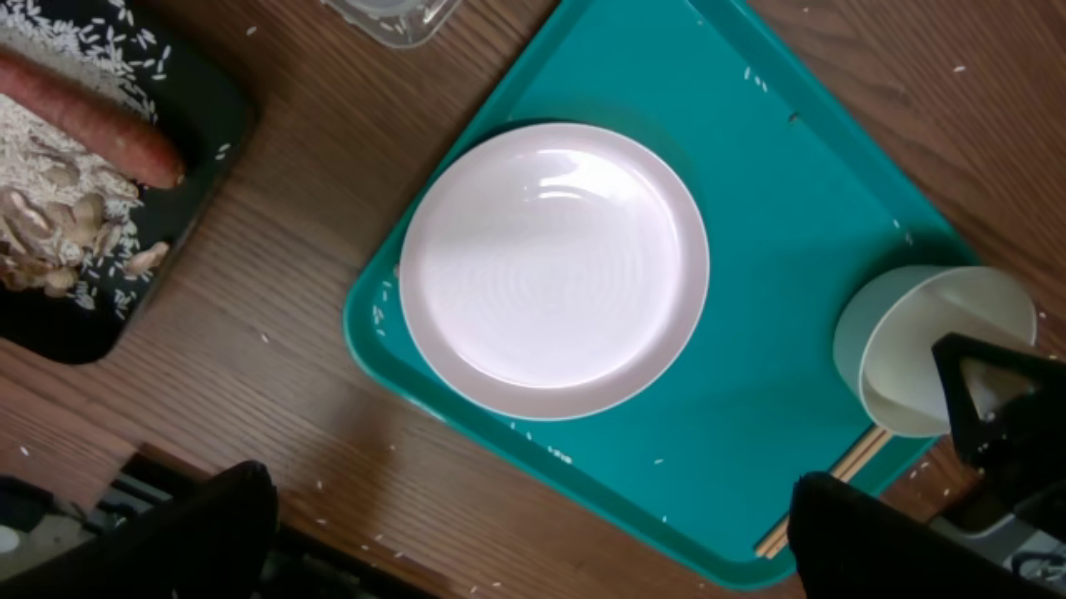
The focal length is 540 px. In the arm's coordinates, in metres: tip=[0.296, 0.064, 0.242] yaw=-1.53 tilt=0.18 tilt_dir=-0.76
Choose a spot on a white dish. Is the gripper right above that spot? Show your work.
White dish: pixel (557, 258)
Where the gripper would land: (482, 225)
Error right in the picture ≈ 0.045 m
Error up in the picture ≈ -0.022 m
Picture right, in the arm's axes = (cos(yaw), sin(yaw)) = (cos(-1.53), sin(-1.53)) = (0.041, -0.999)
Picture up, in the arm's axes = (-sin(yaw), cos(yaw)) = (0.999, 0.041)
Move = error right × picture right + error up × picture up = 0.045 × (0.041, -0.999) + (-0.022) × (0.999, 0.041) = (-0.020, -0.046) m
Goal = tip + move = (0.296, 0.064) + (-0.020, -0.046) = (0.276, 0.018) m
Length of the move = √((-0.020)² + (-0.046)²) = 0.050 m
Lined up (within 0.02 m)? 0.050 ≥ 0.02, so no
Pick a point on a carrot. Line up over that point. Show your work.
Carrot: pixel (105, 127)
Where the gripper would land: (482, 225)
Error right in the picture ≈ -0.181 m
Error up in the picture ≈ 0.056 m
Picture right, in the arm's axes = (cos(yaw), sin(yaw)) = (cos(-1.53), sin(-1.53)) = (0.041, -0.999)
Picture up, in the arm's axes = (-sin(yaw), cos(yaw)) = (0.999, 0.041)
Move = error right × picture right + error up × picture up = -0.181 × (0.041, -0.999) + 0.056 × (0.999, 0.041) = (0.049, 0.183) m
Goal = tip + move = (0.296, 0.064) + (0.049, 0.183) = (0.345, 0.247) m
Length of the move = √(0.049² + 0.183²) = 0.189 m
Lined up before the move (within 0.02 m)? 0.189 ≥ 0.02, so no
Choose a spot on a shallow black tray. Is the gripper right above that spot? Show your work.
Shallow black tray: pixel (69, 333)
Where the gripper would land: (482, 225)
Error right in the picture ≈ -0.243 m
Error up in the picture ≈ -0.059 m
Picture right, in the arm's axes = (cos(yaw), sin(yaw)) = (cos(-1.53), sin(-1.53)) = (0.041, -0.999)
Picture up, in the arm's axes = (-sin(yaw), cos(yaw)) = (0.999, 0.041)
Move = error right × picture right + error up × picture up = -0.243 × (0.041, -0.999) + (-0.059) × (0.999, 0.041) = (-0.069, 0.240) m
Goal = tip + move = (0.296, 0.064) + (-0.069, 0.240) = (0.227, 0.304) m
Length of the move = √((-0.069)² + 0.240²) = 0.250 m
Lined up (within 0.02 m)? 0.250 ≥ 0.02, so no
